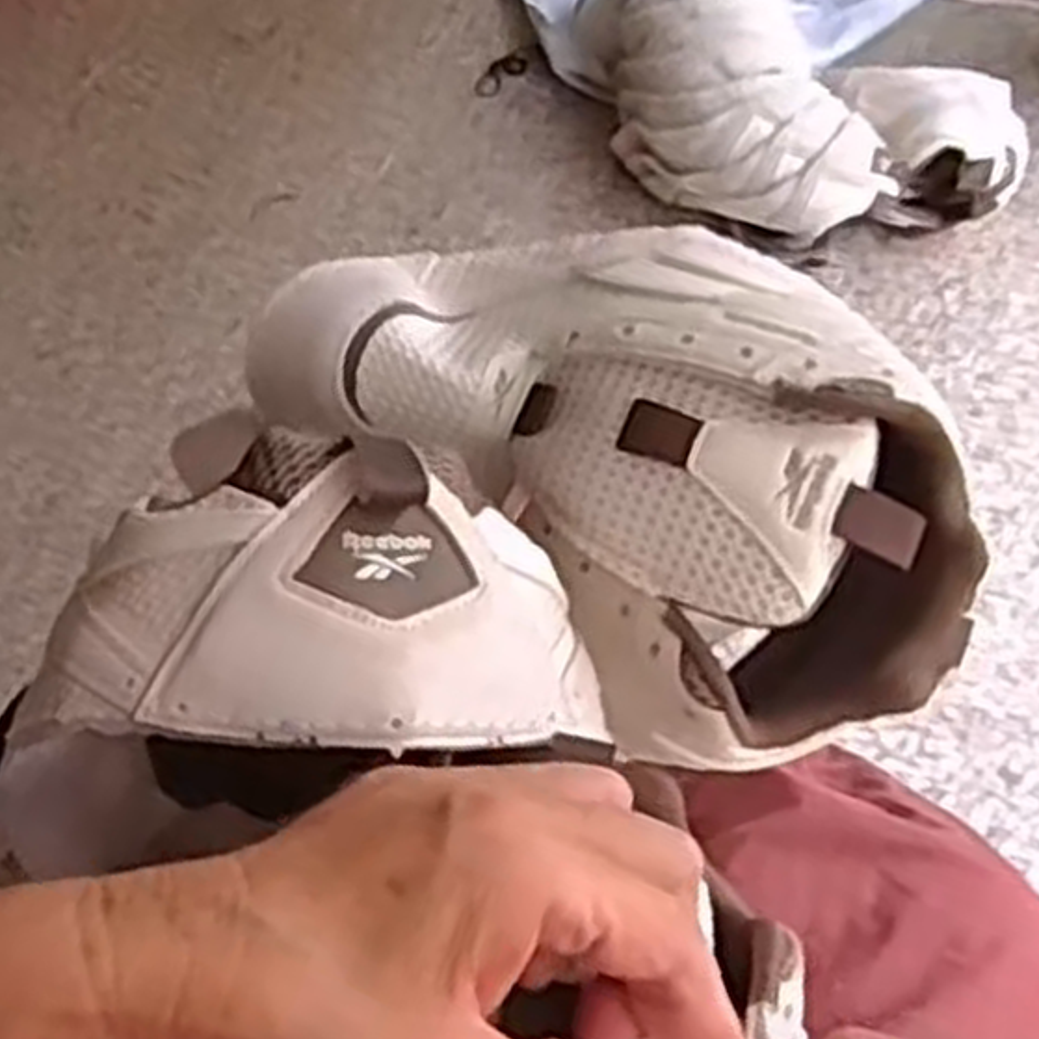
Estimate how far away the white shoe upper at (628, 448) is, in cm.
42.2
